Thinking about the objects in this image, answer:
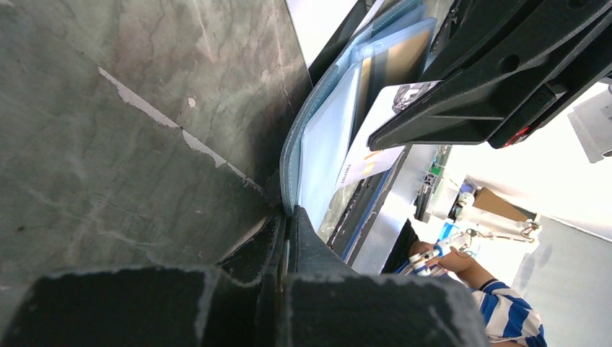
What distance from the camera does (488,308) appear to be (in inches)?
40.64

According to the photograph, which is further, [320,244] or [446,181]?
[446,181]

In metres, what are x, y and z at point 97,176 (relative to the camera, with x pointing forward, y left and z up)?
(0.073, 0.049, 0.000)

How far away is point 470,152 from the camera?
6.252 feet

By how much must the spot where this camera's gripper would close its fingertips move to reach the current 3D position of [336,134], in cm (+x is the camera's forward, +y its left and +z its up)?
(1.1, -2.2, 3.8)

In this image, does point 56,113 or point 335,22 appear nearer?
point 56,113

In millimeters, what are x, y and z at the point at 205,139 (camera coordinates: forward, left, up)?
(98, 31, 11)

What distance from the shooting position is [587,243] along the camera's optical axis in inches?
84.27

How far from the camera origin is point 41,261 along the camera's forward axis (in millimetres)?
70

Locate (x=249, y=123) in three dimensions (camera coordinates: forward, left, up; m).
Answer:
(0.113, 0.020, 0.019)

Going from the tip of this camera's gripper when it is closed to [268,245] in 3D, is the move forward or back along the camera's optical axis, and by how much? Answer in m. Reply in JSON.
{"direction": "back", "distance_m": 0.056}

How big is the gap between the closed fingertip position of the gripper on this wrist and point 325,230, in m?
0.099

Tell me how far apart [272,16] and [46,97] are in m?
0.068

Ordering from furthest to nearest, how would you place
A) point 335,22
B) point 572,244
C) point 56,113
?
point 572,244, point 335,22, point 56,113

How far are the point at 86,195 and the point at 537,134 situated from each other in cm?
171.8

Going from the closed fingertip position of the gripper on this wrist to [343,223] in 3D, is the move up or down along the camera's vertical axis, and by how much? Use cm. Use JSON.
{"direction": "down", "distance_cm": 2.4}

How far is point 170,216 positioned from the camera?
9.8 centimetres

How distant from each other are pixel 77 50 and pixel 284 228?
7.8 centimetres

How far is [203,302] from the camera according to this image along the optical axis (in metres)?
0.032

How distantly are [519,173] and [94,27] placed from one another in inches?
86.07

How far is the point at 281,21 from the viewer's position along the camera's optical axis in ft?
0.345

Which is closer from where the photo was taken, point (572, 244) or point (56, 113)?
point (56, 113)

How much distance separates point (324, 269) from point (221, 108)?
58mm

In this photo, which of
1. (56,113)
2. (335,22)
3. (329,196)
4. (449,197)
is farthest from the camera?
(449,197)

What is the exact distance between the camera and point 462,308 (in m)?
0.031

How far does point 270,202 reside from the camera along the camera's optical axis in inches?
5.89

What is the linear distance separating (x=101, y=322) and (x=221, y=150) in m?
0.079
